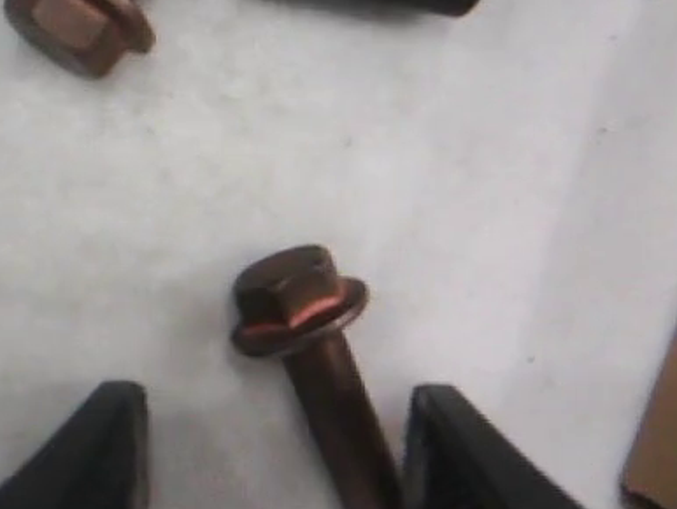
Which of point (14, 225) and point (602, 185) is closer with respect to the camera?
point (14, 225)

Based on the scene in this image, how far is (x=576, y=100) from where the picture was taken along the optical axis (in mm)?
141

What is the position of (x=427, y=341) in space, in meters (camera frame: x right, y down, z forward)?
(0.014, 0.014, 0.137)

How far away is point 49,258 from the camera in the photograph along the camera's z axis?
0.386 ft

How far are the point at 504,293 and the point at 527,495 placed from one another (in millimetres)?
54

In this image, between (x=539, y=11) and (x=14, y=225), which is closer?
(x=14, y=225)

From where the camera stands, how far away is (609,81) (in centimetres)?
14.2

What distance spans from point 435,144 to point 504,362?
0.04 m

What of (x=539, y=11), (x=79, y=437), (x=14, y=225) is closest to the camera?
(x=79, y=437)

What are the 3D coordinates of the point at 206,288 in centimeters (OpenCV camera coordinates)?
(-1.9, 0.5, 12.5)

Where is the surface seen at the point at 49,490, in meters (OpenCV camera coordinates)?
(-0.029, 0.023, 0.085)

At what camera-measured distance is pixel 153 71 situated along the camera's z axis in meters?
0.12

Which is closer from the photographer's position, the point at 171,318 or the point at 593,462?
the point at 171,318

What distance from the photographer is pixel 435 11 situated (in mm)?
124

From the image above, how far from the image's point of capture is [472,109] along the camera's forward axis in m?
0.14

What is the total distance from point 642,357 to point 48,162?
0.10 meters

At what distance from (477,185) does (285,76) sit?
0.117 ft

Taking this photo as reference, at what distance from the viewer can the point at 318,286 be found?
0.11 meters

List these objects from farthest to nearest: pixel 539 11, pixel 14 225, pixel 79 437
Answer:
1. pixel 539 11
2. pixel 14 225
3. pixel 79 437

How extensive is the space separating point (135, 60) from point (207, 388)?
4.9 cm

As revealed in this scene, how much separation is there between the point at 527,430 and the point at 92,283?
0.242 ft

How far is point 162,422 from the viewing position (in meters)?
0.12

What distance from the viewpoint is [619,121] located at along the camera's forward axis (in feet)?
0.47
